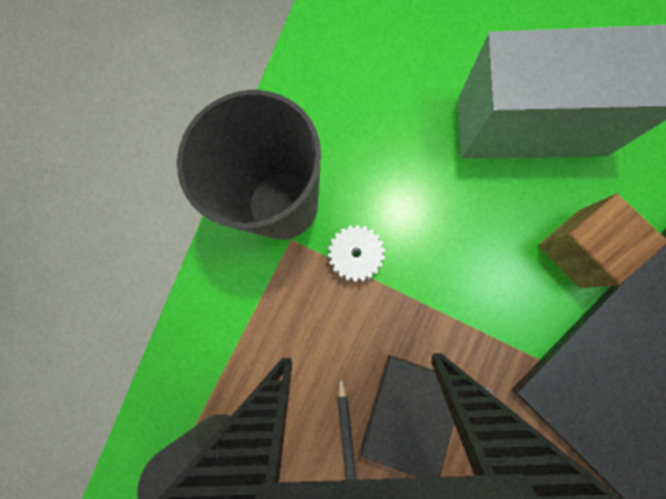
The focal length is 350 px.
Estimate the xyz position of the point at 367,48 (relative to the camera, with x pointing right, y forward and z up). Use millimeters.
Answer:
(30, 306, 174)

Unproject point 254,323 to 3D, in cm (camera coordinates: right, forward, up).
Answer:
(-6.1, 27.3, -5.7)

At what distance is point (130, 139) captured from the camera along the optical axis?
49.22 inches

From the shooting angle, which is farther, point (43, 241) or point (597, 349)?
point (43, 241)

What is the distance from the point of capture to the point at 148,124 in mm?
1255

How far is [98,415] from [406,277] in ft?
4.078

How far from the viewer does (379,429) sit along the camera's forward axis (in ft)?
0.768

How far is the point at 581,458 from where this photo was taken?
24.0 centimetres

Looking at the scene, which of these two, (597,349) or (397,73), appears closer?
(597,349)

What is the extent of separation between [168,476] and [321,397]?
0.106 metres

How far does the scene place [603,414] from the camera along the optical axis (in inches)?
9.53

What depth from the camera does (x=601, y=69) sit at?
8.42 inches

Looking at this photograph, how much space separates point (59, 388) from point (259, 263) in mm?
1242

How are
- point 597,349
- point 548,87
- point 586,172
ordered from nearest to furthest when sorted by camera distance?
point 548,87 < point 597,349 < point 586,172

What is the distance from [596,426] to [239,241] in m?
0.290

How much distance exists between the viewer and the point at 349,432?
0.249m

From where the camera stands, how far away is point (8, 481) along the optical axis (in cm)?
108.2

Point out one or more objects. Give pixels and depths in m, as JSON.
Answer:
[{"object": "block", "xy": [570, 91], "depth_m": 0.213}, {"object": "tray", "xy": [626, 383], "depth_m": 0.244}, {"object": "pencil", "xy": [346, 434], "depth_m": 0.248}, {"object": "box", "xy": [408, 421], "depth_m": 0.234}, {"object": "cube", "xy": [603, 243], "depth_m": 0.224}, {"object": "cup", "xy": [253, 164], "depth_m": 0.264}]
